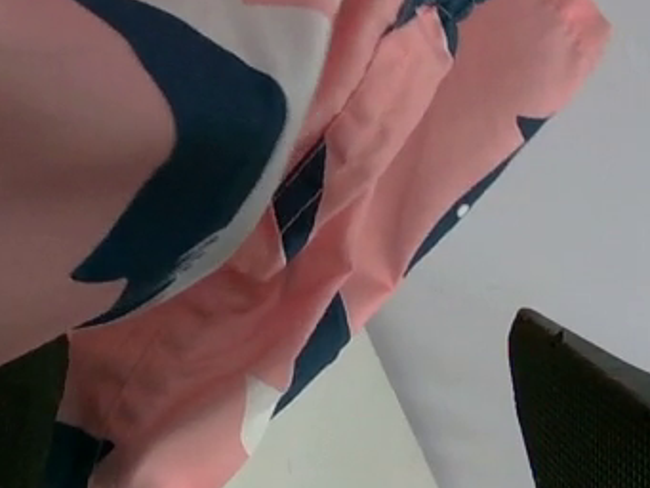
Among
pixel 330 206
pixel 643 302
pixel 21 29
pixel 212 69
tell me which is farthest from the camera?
pixel 643 302

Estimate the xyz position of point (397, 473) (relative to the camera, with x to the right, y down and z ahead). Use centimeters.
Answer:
(4.5, 14.5, 47.2)

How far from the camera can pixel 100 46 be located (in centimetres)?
9.3

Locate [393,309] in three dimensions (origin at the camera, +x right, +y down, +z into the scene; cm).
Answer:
(3.8, 3.6, 41.5)

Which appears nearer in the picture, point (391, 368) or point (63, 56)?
point (63, 56)

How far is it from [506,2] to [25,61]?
0.133 meters

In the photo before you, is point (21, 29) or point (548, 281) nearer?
point (21, 29)

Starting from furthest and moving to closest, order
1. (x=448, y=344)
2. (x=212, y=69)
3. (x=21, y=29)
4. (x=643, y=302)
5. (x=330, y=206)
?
(x=448, y=344), (x=643, y=302), (x=330, y=206), (x=212, y=69), (x=21, y=29)

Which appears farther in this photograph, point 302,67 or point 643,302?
point 643,302

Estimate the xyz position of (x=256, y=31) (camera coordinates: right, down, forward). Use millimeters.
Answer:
(-11, -34, 117)

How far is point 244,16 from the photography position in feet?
0.379

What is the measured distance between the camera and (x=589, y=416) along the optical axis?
0.112 m

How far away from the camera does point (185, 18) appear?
0.106 m

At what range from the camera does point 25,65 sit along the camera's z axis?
3.34 inches

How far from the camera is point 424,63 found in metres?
0.169

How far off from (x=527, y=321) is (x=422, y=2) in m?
0.073

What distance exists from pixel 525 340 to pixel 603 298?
9.20 inches

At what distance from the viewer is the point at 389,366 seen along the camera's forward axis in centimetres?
46.4

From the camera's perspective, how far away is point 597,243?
329mm

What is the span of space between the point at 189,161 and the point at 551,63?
0.394 ft

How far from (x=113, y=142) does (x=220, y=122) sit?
0.062 ft

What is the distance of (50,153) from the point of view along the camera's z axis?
0.090 meters

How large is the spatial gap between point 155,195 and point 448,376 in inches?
14.71
